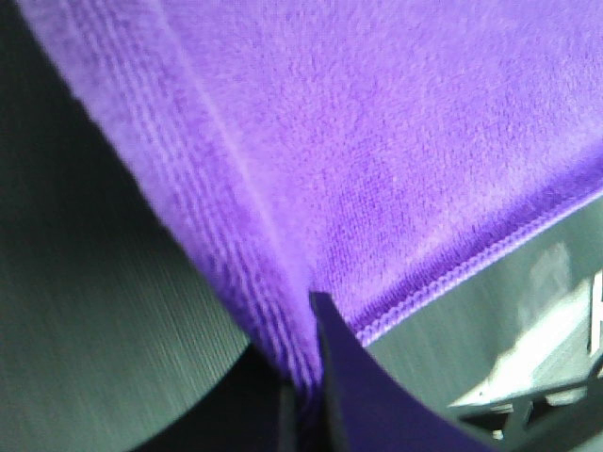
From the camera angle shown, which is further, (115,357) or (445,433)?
(115,357)

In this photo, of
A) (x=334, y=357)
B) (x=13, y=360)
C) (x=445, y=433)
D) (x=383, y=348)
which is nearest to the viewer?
(x=445, y=433)

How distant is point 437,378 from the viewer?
0.223m

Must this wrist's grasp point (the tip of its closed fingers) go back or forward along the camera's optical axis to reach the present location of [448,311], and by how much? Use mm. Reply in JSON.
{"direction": "forward", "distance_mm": 94}

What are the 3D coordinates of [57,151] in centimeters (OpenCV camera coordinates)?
(-5.8, -1.3, 11.2)

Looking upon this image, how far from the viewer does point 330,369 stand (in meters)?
0.081

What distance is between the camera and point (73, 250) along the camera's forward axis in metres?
0.118

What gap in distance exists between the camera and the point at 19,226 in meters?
0.111

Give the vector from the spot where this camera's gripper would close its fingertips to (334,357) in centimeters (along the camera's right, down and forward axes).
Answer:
(0.6, -0.4, -3.6)

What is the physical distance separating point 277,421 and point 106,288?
78mm

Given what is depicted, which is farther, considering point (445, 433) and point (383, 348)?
point (383, 348)

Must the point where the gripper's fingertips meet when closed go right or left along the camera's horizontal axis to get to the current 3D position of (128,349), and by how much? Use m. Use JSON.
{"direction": "left", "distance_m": 0.048}

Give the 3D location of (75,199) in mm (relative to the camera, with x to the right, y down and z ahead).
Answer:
(-56, -2, 116)

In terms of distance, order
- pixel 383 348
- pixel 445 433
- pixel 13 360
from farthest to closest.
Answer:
1. pixel 383 348
2. pixel 13 360
3. pixel 445 433

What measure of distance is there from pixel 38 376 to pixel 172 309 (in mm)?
37

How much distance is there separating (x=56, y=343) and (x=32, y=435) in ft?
0.084

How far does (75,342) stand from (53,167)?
1.84 inches

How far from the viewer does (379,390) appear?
0.075 m

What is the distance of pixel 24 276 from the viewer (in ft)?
0.373

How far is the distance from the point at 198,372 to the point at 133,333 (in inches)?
1.05

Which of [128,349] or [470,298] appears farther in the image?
[470,298]

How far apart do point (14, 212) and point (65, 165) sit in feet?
0.051

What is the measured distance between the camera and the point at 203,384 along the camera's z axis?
14.9 cm

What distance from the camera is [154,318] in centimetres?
13.5

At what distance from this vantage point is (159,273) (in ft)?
0.434

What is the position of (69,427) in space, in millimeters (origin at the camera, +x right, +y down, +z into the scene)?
(-62, 60, 127)

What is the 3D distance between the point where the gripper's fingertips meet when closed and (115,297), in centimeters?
5.1
